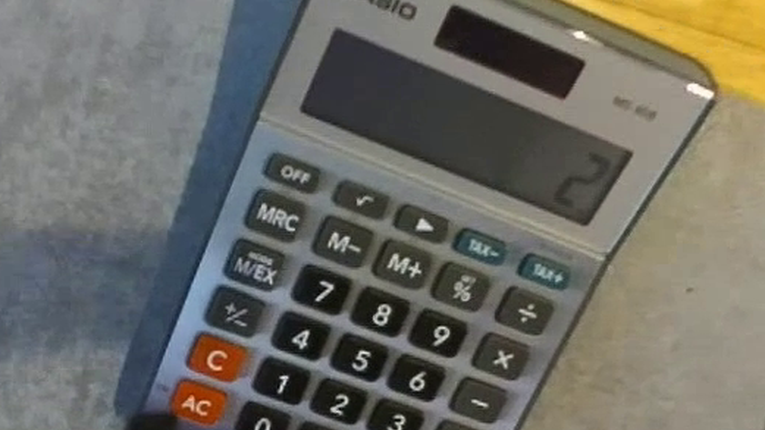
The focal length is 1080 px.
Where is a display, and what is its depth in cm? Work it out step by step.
Position in the image: (394, 100)
Edges: (317, 69), (608, 191)
Size in pixels = sqrt((608 - 317)**2 + (191 - 69)**2) = 316 px
Physical size ~ 8.2 cm
Distance from the camera = focal length * physical size / size in pixels = 1080 * 8.2 / 316 = 28.0 cm
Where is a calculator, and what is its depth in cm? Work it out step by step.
Position in the image: (477, 122)
Edges: (240, 160), (580, 310)
Size in pixels = sqrt((580 - 240)**2 + (310 - 160)**2) = 372 px
Physical size ~ 10.1 cm
Distance from the camera = focal length * physical size / size in pixels = 1080 * 10.1 / 372 = 29.3 cm
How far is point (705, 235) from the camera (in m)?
0.305
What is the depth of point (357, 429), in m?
0.303
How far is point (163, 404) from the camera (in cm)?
29.7
